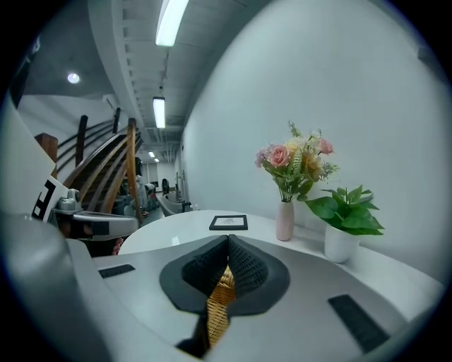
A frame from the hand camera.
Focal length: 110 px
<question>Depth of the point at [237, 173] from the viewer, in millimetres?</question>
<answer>Roughly 707 mm from the viewpoint.</answer>
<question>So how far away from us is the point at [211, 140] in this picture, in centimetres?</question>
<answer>103.7 cm.</answer>
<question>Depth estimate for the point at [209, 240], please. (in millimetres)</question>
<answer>Around 343 mm.</answer>
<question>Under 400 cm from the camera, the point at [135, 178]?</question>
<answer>yes</answer>
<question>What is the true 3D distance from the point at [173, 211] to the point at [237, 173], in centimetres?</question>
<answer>90.4 cm or so.</answer>
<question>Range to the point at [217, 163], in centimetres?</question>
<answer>Approximately 96.2 cm.</answer>
